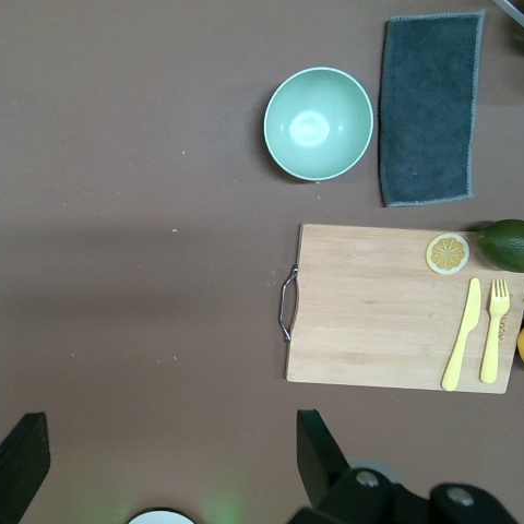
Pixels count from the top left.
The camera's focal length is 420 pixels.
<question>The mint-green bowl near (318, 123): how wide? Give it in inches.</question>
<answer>I'd say 5.3in.</answer>
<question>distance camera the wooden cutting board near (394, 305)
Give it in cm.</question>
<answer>It's roughly 60.4cm from the lens.</answer>
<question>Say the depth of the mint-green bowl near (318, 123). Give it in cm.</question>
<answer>Depth: 55.5cm.</answer>
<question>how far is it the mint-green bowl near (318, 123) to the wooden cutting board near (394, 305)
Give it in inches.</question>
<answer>The distance is about 10.9in.</answer>
